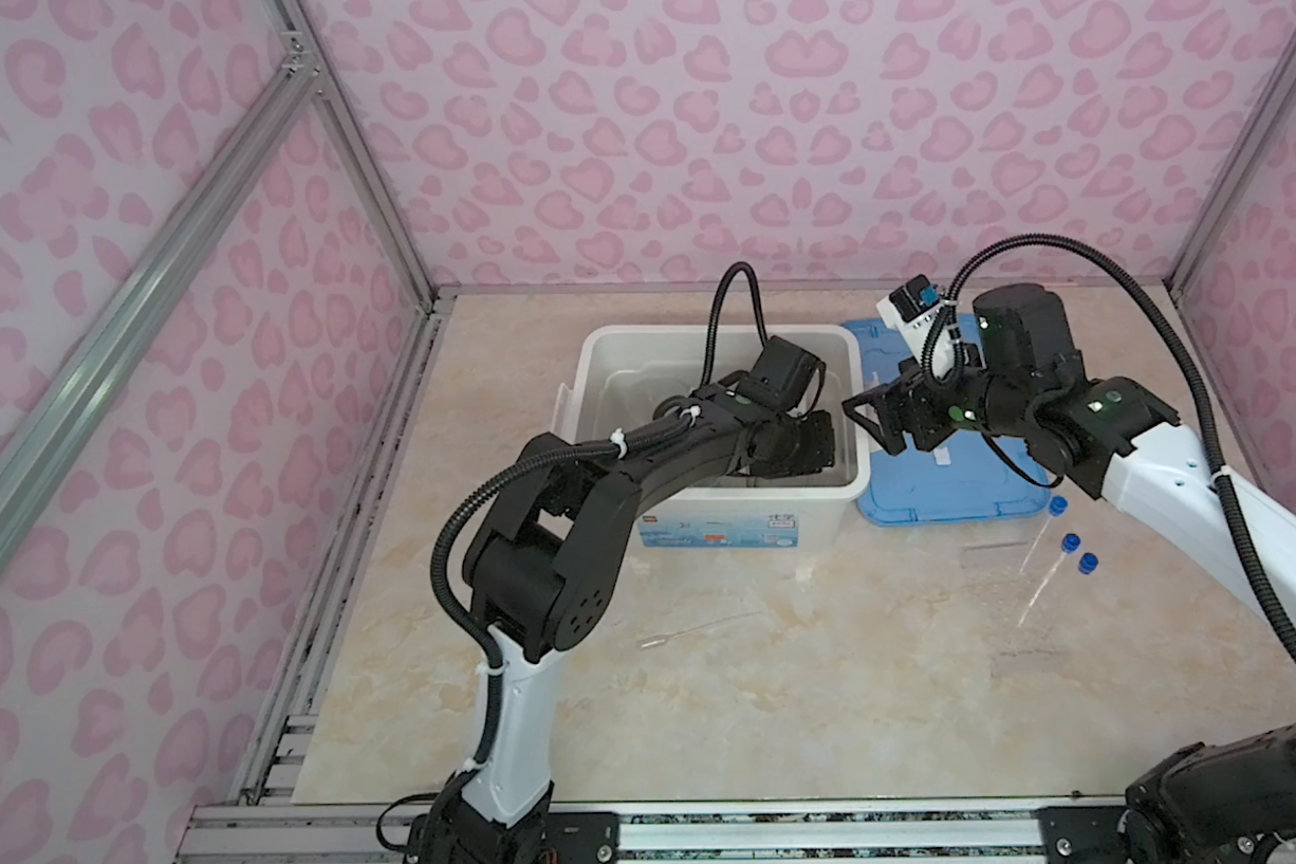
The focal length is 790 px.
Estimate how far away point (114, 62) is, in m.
0.692
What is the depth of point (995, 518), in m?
0.971
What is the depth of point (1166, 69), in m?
0.996
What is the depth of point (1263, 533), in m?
0.482
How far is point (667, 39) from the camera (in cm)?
96.8
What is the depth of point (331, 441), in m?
1.031
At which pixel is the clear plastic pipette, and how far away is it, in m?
(651, 642), 0.880 m
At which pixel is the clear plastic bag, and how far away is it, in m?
(1012, 653), 0.843 m
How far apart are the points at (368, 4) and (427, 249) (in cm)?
37.7
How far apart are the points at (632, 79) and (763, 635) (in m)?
0.694
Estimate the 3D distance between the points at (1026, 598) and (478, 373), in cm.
78.6
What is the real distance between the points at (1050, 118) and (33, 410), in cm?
109.8
